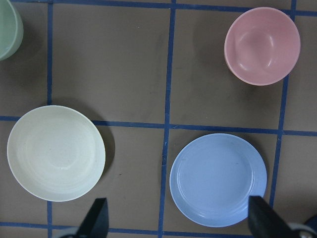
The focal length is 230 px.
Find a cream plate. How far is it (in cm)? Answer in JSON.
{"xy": [56, 153], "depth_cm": 48.3}
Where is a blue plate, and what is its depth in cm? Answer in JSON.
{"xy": [217, 179], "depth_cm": 49.0}
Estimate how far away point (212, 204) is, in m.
0.497
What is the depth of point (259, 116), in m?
0.478
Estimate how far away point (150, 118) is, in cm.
48.0
